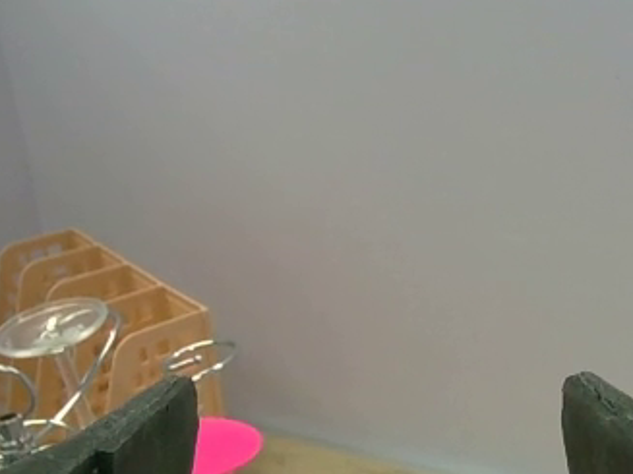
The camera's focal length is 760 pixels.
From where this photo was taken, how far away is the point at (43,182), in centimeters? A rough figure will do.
Around 105 centimeters.
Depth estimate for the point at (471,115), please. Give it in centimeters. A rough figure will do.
Roughly 72 centimeters from the viewpoint.
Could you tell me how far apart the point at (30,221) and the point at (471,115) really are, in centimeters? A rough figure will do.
My estimate is 64 centimeters.
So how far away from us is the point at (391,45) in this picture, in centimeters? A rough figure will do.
Maybe 73 centimeters.
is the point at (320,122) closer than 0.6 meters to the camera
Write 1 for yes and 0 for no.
0
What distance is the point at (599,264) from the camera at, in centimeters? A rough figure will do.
It's roughly 70 centimeters from the lens.
